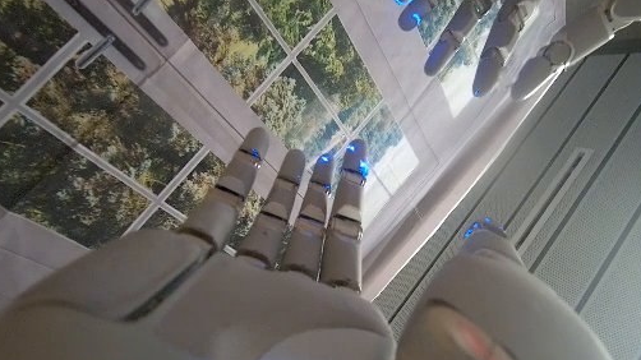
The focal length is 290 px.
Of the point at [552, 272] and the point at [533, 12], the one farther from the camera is the point at [552, 272].
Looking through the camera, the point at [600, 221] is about 45 in away.
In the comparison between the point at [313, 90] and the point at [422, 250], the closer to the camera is the point at [313, 90].
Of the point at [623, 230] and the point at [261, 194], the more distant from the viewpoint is the point at [623, 230].
